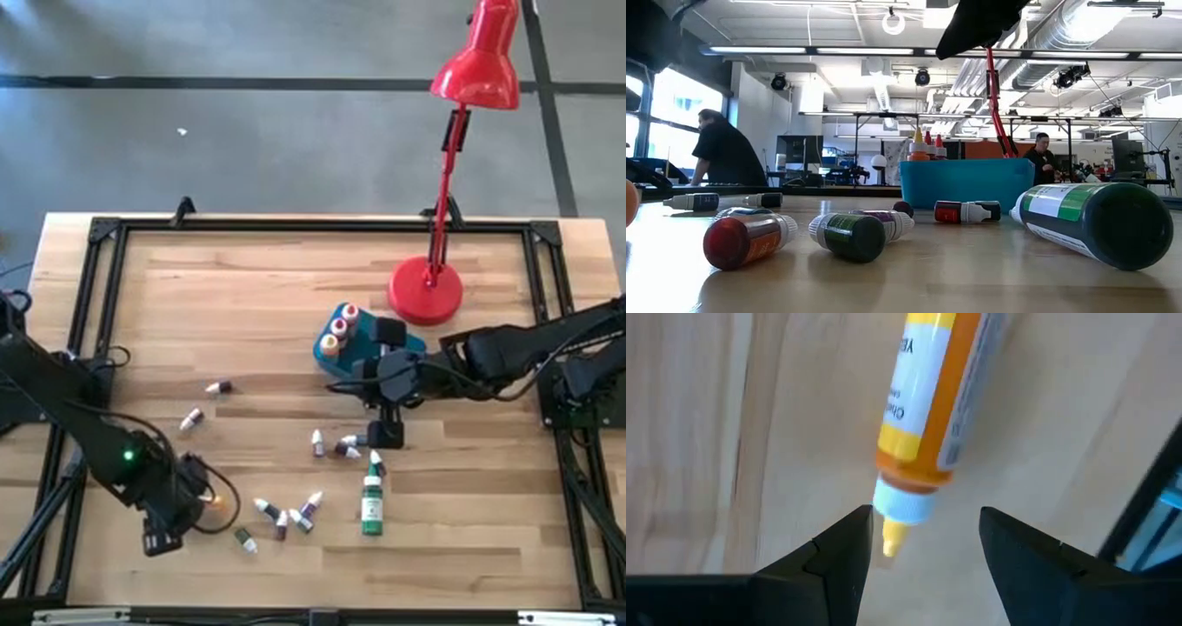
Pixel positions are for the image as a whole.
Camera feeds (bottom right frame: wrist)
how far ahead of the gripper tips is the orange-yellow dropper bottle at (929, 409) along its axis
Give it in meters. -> 0.007 meters.
